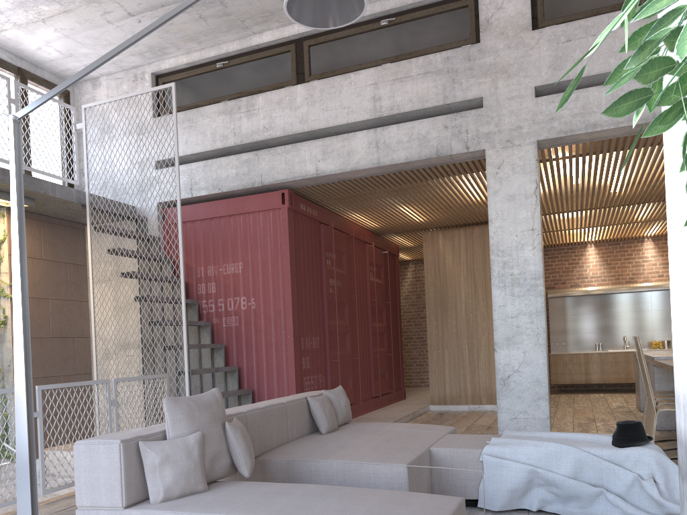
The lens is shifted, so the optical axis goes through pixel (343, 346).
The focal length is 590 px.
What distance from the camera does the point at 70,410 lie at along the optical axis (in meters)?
7.85

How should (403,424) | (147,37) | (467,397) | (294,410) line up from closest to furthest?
(294,410), (403,424), (147,37), (467,397)

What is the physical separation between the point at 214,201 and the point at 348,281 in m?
2.50

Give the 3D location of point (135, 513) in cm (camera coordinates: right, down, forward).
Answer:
(-106, 85, 300)

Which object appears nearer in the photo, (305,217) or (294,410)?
(294,410)

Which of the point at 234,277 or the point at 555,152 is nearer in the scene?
the point at 555,152

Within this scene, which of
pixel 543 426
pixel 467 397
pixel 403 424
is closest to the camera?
pixel 403 424

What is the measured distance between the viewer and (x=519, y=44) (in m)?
6.12

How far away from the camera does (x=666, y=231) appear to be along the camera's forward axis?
1198 cm

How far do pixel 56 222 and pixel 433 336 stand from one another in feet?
20.4

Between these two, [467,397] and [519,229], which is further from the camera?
[467,397]

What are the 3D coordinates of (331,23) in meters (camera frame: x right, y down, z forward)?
(-0.07, -1.81, 3.30)

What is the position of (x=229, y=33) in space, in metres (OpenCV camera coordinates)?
(-1.40, -3.84, 7.23)

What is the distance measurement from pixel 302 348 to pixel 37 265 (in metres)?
3.51

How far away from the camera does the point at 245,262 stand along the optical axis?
24.7 ft

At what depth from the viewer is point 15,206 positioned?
11.7ft

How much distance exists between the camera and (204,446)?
133 inches

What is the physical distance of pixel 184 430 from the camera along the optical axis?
130 inches

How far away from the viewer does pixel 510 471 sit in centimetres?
409

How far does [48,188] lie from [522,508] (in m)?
6.02

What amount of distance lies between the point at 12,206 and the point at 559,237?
1074 centimetres

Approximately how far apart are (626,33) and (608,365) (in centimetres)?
1235

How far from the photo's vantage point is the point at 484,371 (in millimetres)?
10158
